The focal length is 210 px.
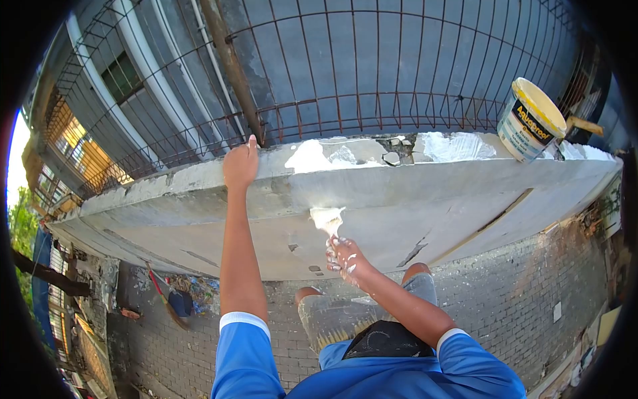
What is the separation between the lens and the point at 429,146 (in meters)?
0.434

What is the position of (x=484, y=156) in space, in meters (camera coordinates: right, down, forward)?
(0.424, -0.111, 0.393)

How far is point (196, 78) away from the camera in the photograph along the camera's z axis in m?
0.899

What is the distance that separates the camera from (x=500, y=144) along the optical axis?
401mm

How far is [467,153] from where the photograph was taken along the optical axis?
40.7 cm

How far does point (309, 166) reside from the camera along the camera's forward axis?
0.479 meters

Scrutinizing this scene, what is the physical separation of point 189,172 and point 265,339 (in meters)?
0.483

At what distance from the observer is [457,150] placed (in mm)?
416

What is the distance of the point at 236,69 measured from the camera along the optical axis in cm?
56.6

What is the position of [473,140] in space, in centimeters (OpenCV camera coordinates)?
(41.1, -15.8, 41.7)

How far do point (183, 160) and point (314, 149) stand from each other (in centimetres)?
74.8

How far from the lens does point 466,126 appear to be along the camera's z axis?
69.5 cm

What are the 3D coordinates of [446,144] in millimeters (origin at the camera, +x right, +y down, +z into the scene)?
(315, -138, 427)

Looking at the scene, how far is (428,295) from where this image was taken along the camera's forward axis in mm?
543
